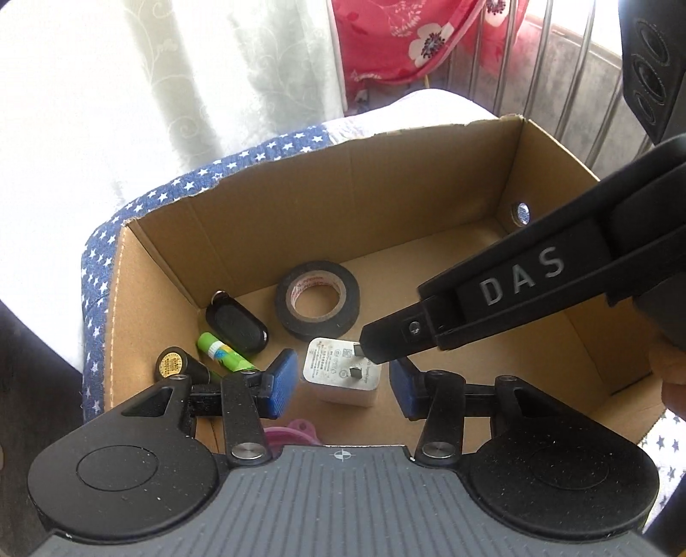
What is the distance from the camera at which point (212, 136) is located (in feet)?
2.448

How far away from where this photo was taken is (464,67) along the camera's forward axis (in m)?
1.023

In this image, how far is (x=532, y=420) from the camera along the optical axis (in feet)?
0.213

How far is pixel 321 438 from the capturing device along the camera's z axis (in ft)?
0.642

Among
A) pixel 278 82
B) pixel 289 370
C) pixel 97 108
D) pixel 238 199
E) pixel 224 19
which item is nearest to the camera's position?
pixel 289 370

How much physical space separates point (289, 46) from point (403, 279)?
0.854m

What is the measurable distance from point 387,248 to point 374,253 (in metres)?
0.012

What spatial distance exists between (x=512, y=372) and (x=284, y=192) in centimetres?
20.7

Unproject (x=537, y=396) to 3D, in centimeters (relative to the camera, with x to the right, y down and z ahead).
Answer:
(5.6, 3.3, 7.6)

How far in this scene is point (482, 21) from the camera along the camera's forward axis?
2.617 ft

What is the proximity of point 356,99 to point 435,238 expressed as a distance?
3.891 feet

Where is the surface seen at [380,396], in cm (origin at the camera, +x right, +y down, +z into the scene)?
(2.4, 7.8, 20.9)

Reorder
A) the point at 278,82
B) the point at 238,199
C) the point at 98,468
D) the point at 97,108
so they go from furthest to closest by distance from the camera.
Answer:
the point at 278,82
the point at 97,108
the point at 238,199
the point at 98,468

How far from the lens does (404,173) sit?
21.9 centimetres

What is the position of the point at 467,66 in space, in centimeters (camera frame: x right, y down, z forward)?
(49.2, -86.2, 100.4)

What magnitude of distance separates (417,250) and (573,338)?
160 millimetres

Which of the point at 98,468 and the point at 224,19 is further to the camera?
the point at 224,19

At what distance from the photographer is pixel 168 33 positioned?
0.459 meters

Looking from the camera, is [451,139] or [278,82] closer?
[451,139]

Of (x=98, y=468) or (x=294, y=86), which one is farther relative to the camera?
(x=294, y=86)

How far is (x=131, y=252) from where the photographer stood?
17.1 centimetres

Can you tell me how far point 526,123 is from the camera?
0.195 m

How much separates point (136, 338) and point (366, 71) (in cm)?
129.2
